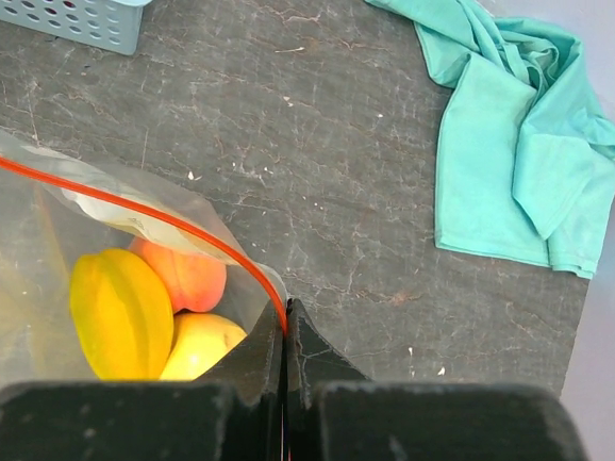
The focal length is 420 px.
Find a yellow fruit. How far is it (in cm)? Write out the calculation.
Position in the image: (121, 309)
Edges: (73, 315), (171, 312)
Size in pixels = sqrt((171 - 73)**2 + (315 - 312)**2) = 98 px
Actual size ~ 5.9 cm
Depth = focal length * actual size / size in pixels = 420 * 5.9 / 98 = 25.3 cm
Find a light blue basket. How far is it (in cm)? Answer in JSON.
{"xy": [102, 23], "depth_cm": 31.5}
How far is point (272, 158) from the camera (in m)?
0.406
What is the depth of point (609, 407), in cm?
49.2
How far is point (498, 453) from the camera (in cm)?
3.1
